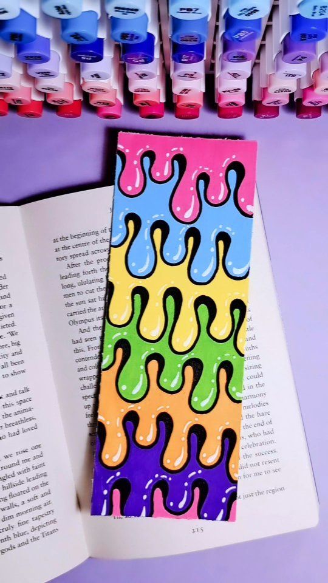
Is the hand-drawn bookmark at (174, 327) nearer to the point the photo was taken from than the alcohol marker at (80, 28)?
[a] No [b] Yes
[a] No
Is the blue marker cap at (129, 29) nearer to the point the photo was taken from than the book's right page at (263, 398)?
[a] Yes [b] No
[a] Yes
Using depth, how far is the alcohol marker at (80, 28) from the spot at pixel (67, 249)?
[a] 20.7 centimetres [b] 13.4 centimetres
[b] 13.4 centimetres
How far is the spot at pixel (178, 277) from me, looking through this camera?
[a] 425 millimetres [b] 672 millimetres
[a] 425 millimetres
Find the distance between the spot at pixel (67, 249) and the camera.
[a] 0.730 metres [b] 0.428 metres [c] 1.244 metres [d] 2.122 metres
[b] 0.428 metres
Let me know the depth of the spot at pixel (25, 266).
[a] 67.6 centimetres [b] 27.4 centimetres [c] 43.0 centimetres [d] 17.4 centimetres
[c] 43.0 centimetres
